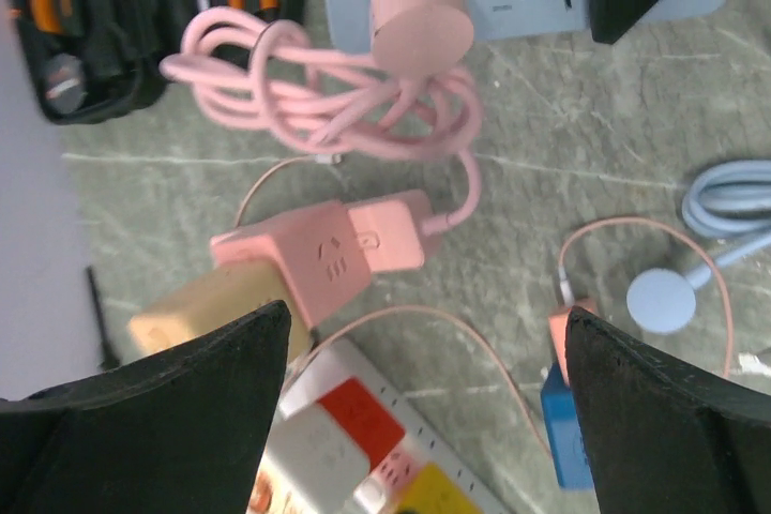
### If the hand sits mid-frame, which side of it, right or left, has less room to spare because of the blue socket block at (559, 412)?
Right.

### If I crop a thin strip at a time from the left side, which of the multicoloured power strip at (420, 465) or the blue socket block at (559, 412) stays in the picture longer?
The blue socket block.

